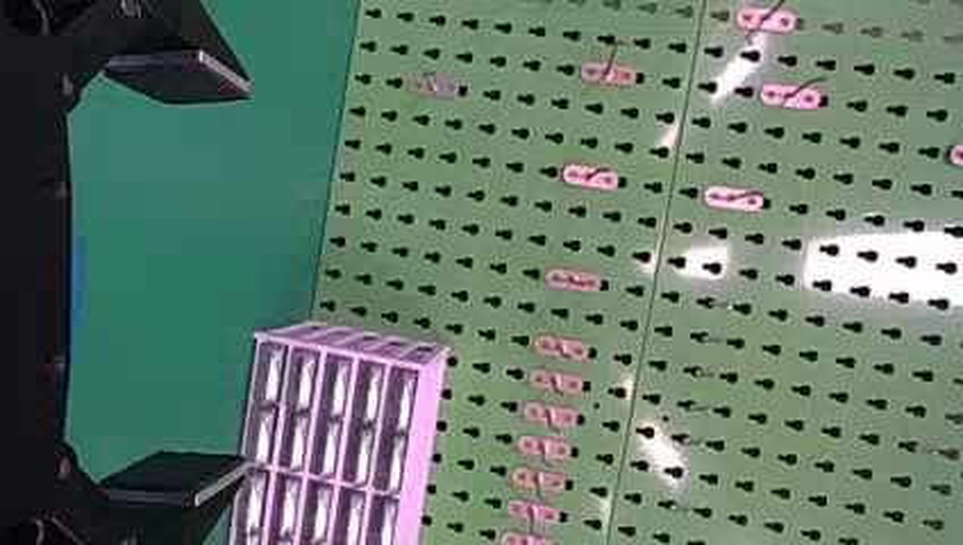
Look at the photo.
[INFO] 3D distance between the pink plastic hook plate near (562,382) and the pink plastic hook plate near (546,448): 10 centimetres.
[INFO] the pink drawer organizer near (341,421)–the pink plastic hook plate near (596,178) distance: 47 centimetres.
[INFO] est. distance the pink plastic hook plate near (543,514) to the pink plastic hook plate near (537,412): 15 centimetres.
